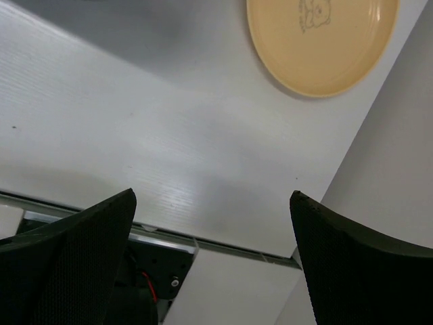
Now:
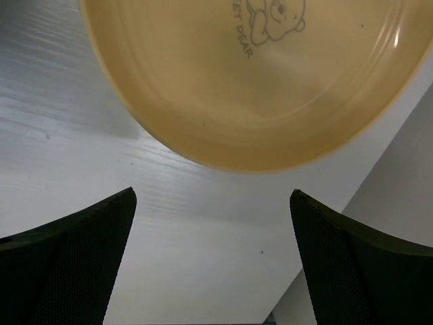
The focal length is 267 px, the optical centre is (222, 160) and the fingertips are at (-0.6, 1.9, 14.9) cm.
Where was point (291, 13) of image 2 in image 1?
[324, 14]
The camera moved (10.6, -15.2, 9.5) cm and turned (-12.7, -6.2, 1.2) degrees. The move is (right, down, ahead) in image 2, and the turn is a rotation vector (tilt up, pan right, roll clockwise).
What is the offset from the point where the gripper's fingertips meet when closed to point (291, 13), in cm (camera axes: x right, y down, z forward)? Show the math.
Match in image 1: (324, 14)
Lens distortion: small
Corrected for the turn = (324, 14) rotated by (12.7, 6.2, -1.2) degrees = (376, -90)
Shift in y = -90 - 13 = -103 px
Pixels from centre = -90 - 160 = -250 px
Depth = (focal length * move down - pixels from centre * move ahead) / shift = (267 * (-15.2) - (-250) * 9.5) / (-103) = (-4058.4 - (-2375)) / (-103) = -1683.4 / (-103) = 16.3 cm
Right of the camera: about 4.3 cm
Down from the camera: about -9.1 cm
From the fingertips = (right, down, depth) - fingertips = (4.3, -9.1, 16.3) - (-0.6, 1.9, 14.9) = (4.9, -11.0, 1.4) cm
Would the fingertips close on that exact spot? no
